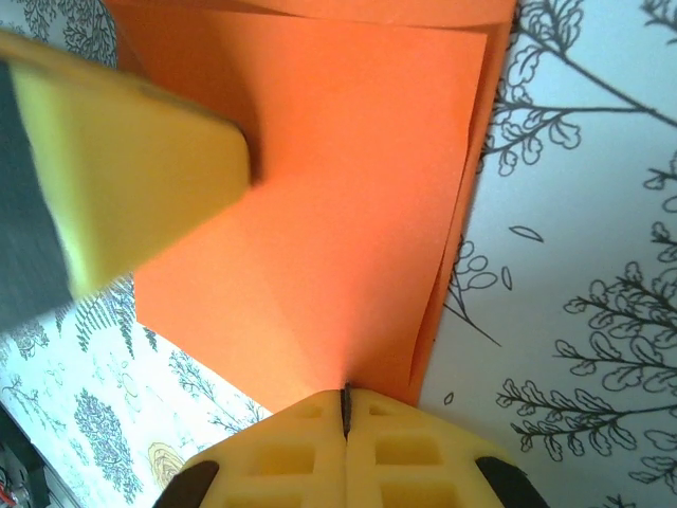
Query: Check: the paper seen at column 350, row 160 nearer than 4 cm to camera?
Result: no
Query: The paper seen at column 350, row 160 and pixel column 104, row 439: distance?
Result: Around 20.2 cm, point to point.
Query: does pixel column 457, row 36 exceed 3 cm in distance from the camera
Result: yes
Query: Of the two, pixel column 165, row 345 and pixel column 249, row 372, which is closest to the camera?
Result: Closer: pixel column 249, row 372
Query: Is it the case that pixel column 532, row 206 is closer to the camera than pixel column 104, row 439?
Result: yes
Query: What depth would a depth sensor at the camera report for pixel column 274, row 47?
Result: Its depth is about 7.6 cm.
